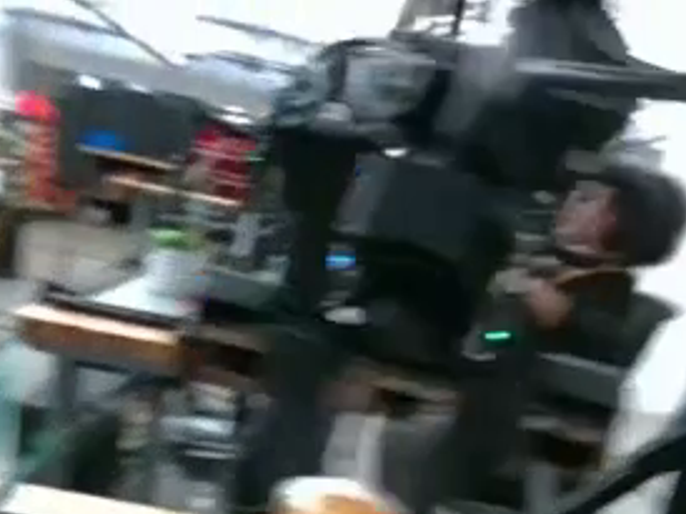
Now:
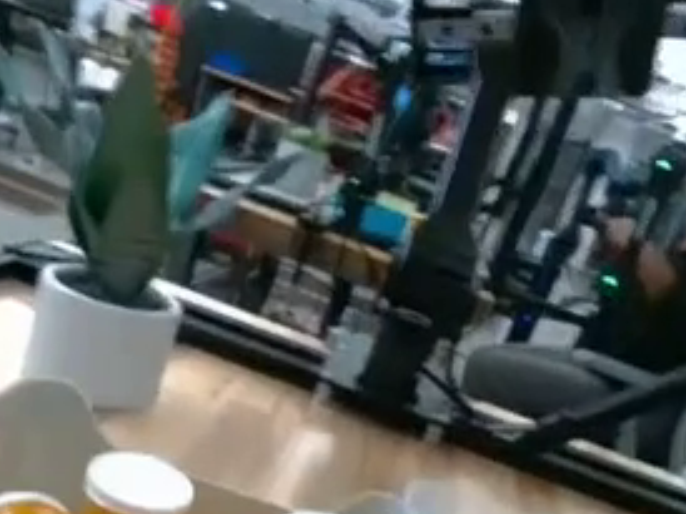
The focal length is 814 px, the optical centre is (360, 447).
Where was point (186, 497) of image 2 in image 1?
out of view
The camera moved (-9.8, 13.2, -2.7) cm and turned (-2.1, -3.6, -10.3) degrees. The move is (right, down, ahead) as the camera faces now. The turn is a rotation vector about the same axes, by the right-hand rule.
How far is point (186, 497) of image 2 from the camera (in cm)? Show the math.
Same point in image 1: out of view, so can't triangulate
Depth ≈ 35.1 cm
